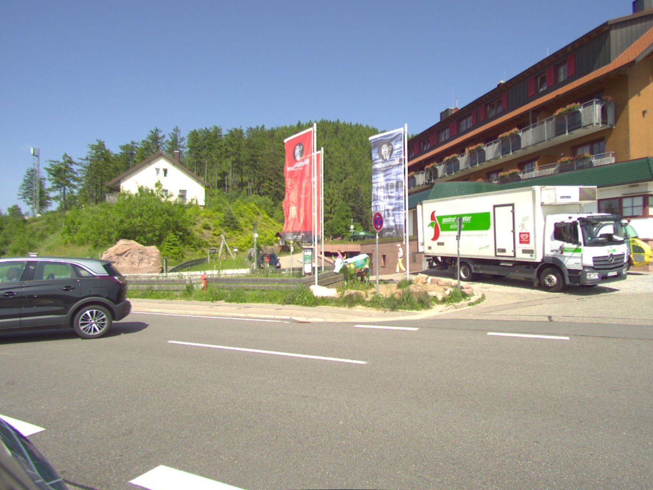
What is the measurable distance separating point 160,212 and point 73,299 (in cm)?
2798

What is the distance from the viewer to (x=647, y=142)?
22.8 meters

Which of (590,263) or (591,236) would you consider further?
(591,236)

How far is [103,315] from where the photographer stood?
27.4ft

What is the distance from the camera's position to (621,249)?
13119 millimetres

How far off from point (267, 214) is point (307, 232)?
2044 inches

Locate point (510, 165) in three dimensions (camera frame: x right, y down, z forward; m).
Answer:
(14.57, -6.15, 31.62)

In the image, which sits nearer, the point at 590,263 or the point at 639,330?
the point at 639,330

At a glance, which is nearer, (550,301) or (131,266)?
(550,301)

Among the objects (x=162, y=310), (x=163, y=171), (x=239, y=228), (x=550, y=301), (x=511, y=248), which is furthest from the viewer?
(x=163, y=171)

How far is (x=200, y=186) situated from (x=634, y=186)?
47765 mm

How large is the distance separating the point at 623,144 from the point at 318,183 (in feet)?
59.9

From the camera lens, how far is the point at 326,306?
42.5ft

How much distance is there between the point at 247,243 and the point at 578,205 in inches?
1390

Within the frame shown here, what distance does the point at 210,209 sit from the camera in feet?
170

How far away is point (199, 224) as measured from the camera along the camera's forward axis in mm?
46385

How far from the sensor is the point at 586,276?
12.7m

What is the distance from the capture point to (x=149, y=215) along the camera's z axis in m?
33.4

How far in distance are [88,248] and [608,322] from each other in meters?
37.6

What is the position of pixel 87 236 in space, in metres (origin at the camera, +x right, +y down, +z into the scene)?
(-18.81, -0.68, 32.91)

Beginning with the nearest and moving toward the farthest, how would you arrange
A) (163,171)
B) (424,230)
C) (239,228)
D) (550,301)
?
(550,301)
(424,230)
(239,228)
(163,171)

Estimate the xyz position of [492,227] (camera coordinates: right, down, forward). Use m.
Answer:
(6.57, -0.67, 15.86)

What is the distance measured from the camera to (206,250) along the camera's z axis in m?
40.5
